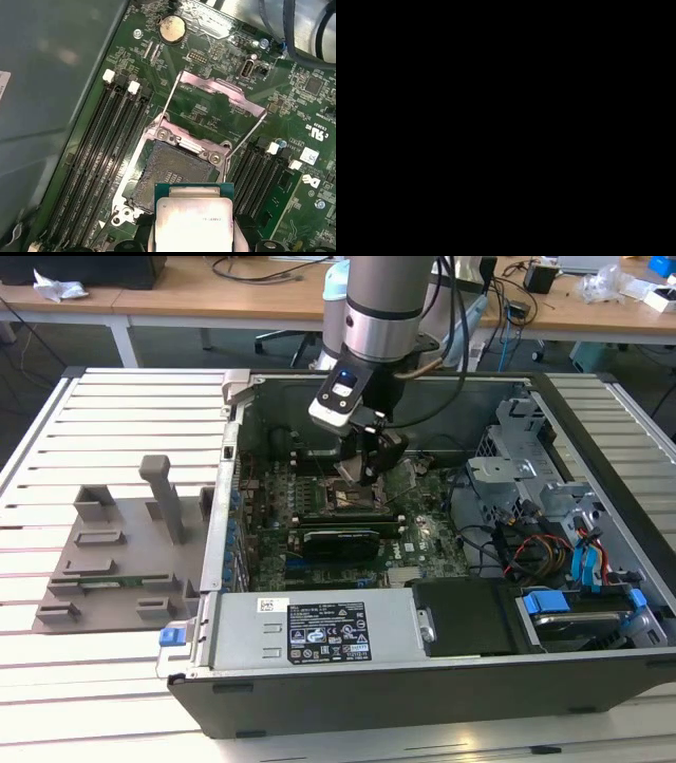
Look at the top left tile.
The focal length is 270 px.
Operator: Which object lies further away from the lens, the point at (29,148) or the point at (308,26)? Return JSON.
Robot: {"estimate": "point at (308,26)"}
Operator: I want the one farther from the camera, the CPU socket at (174,167) or the point at (190,230). Return JSON.
Robot: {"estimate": "CPU socket at (174,167)"}
Operator: Roughly how far is the point at (23,142) from the CPU socket at (174,167) in the actual scene? In cm, please. Return JSON.
Robot: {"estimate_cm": 11.0}
Operator: Which object, the point at (319,205) or the point at (23,142), has more distance to the camera? Return JSON.
Robot: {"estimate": "point at (319,205)"}
Operator: what depth is the point at (65,113) at
In cm, please. Return JSON.
Robot: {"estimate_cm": 20.3}
Operator: How far away does the point at (319,169) sit from the point where this was shot? In cm, please. Return JSON.
Robot: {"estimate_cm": 22.2}
Operator: Distance between the point at (308,26) and the point at (29,148) please
In cm, please. Return JSON.
Robot: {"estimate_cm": 23.7}
Operator: The point at (319,205) to the point at (65,113), how far? In cm, please. Return JSON.
Robot: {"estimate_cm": 21.8}
